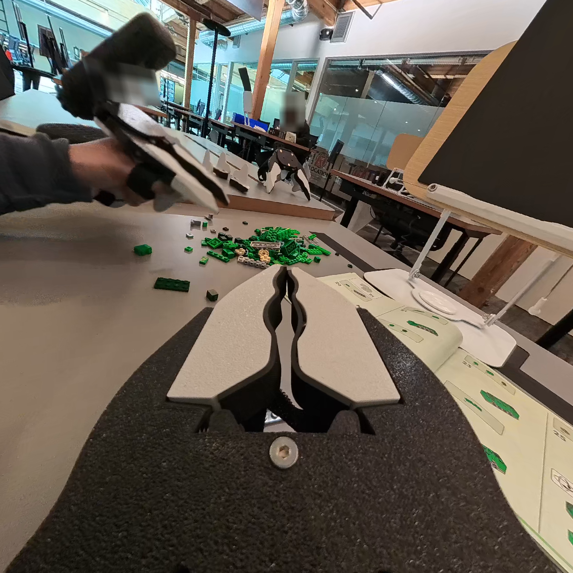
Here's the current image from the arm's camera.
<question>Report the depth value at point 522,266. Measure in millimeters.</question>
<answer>The camera is separated from point 522,266 by 2766 millimeters.</answer>
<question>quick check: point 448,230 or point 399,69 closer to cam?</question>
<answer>Between point 399,69 and point 448,230, the nearer to the camera turns out to be point 448,230.</answer>
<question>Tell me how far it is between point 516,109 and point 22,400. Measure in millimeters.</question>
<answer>The real-world distance between point 516,109 and point 22,400 is approximately 583 millimeters.</answer>
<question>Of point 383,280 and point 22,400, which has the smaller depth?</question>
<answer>Comparing point 383,280 with point 22,400, the nearer to the camera is point 22,400.</answer>
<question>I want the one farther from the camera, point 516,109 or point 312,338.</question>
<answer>In terms of distance to the camera, between point 516,109 and point 312,338 the larger belongs to point 516,109.</answer>
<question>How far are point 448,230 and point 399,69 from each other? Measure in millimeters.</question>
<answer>From point 448,230 to point 399,69 it is 3581 millimeters.</answer>
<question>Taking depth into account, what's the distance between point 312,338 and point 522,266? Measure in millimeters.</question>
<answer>The distance of point 312,338 from point 522,266 is about 3823 millimeters.</answer>
